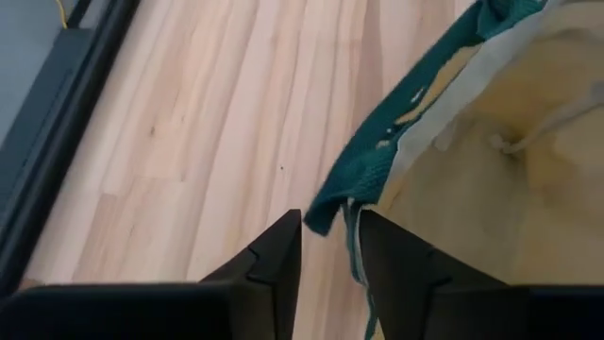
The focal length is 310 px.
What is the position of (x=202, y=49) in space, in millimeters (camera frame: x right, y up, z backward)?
(-105, 127, -312)

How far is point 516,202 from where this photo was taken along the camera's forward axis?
0.243 metres

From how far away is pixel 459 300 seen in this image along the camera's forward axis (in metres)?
0.049

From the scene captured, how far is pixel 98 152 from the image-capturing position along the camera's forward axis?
27.8cm

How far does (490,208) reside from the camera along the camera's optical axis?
24.3 cm

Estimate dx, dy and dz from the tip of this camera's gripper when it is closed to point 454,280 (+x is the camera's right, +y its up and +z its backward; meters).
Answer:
(0.019, -0.002, 0.050)

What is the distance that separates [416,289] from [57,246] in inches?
11.79

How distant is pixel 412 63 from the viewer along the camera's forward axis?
299mm

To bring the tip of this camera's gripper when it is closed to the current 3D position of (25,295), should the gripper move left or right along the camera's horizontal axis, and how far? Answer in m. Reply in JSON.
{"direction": "left", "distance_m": 0.042}

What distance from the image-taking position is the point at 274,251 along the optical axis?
74 millimetres

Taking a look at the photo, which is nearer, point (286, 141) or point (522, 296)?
point (522, 296)

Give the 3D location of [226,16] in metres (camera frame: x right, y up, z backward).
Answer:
(-0.084, 0.168, -0.325)

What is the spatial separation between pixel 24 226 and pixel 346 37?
33.3 cm

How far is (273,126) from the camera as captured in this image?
0.282m

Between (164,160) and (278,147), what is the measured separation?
104mm

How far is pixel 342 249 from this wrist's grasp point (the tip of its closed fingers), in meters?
0.143

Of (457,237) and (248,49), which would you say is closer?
(457,237)

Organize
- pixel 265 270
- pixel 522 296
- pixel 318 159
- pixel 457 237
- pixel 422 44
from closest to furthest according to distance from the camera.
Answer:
pixel 522 296 < pixel 265 270 < pixel 457 237 < pixel 318 159 < pixel 422 44

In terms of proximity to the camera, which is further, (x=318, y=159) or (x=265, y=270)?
(x=318, y=159)

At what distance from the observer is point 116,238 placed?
0.830 feet

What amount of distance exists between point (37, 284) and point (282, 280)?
27.9cm

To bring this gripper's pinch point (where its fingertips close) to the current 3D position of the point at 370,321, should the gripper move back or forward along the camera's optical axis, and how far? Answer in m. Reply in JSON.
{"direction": "forward", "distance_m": 0.115}

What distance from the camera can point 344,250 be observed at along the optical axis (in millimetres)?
244

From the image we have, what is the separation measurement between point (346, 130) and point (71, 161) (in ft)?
0.826

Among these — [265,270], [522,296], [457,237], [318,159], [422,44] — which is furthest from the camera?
[422,44]

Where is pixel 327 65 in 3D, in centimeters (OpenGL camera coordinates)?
(2.3, 10.6, -30.1)
